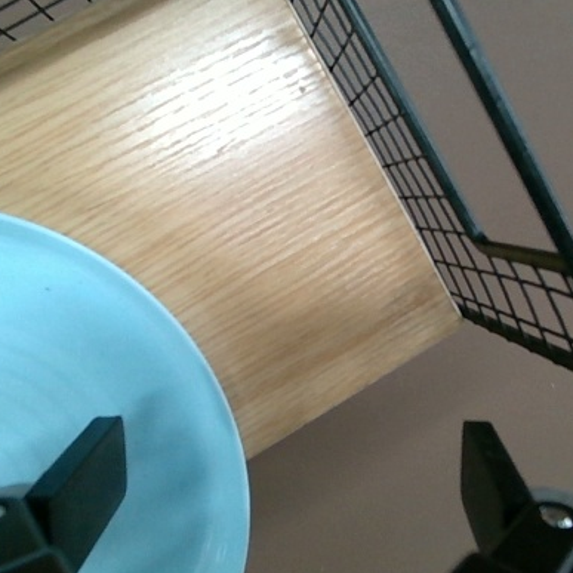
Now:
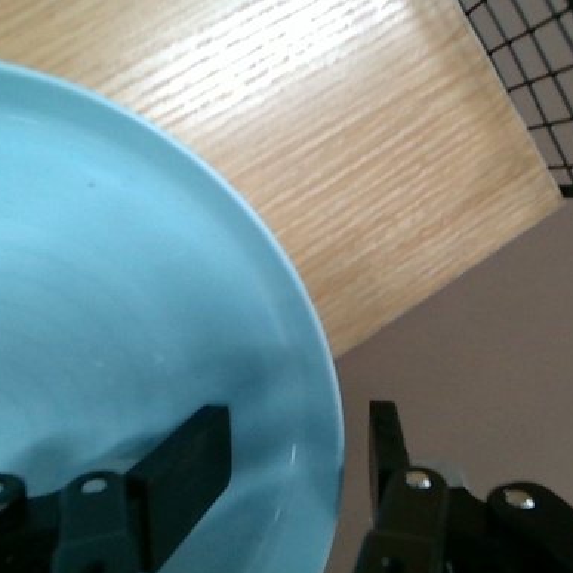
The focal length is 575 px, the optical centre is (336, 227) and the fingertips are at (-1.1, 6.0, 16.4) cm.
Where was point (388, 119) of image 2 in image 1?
[316, 254]
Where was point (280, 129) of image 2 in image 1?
[226, 261]
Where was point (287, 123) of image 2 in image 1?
[232, 257]
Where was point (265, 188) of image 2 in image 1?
[213, 310]
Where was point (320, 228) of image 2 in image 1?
[256, 342]
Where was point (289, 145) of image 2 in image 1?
[233, 275]
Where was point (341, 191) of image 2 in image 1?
[274, 312]
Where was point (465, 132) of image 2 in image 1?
[381, 265]
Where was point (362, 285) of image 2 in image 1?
[289, 388]
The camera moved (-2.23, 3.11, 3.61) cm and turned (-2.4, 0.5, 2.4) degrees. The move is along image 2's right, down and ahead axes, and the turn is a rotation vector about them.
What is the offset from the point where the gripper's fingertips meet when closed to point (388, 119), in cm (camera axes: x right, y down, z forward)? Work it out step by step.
In image 1: (316, 254)
Lens distortion: small
Corrected for the turn = (316, 254) rotated by (2.4, -0.5, -2.4) degrees = (312, 231)
Disparity in y = 231 - 119 = 112 px
Pixels from centre = 231 - 227 = 4 px
Depth = (focal length * move down - pixels from centre * move ahead) / disparity = (575 * 3.11 - 4 * 3.61) / 112 = (1788.25 - 14.44) / 112 = 1773.81 / 112 = 15.8 cm
Right of the camera = (x - centre x) * depth / focal length = (388 - 336) * 15.8 / 575 = 1.4 cm
Down from the camera = (y - centre y) * depth / focal length = (119 - 227) * 15.8 / 575 = -3.0 cm
Offset = (right, down, depth) - fingertips = (1.4, -3.0, 15.8) - (-1.1, 6.0, 16.4) = (2.5, -9.0, -0.6) cm
Would closing now pinch that exact spot? no
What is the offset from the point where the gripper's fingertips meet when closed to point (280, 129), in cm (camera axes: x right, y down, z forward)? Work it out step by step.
In image 1: (226, 261)
Lens distortion: small
Corrected for the turn = (226, 261) rotated by (2.4, -0.5, -2.4) degrees = (222, 242)
Disparity in y = 242 - 129 = 113 px
Pixels from centre = 242 - 227 = 15 px
Depth = (focal length * move down - pixels from centre * move ahead) / disparity = (575 * 3.11 - 15 * 3.61) / 113 = (1788.25 - 54.15) / 113 = 1734.1 / 113 = 15.3 cm
Right of the camera = (x - centre x) * depth / focal length = (280 - 336) * 15.3 / 575 = -1.5 cm
Down from the camera = (y - centre y) * depth / focal length = (129 - 227) * 15.3 / 575 = -2.6 cm
Offset = (right, down, depth) - fingertips = (-1.5, -2.6, 15.3) - (-1.1, 6.0, 16.4) = (-0.4, -8.6, -1.1) cm
Would closing now pinch that exact spot? no
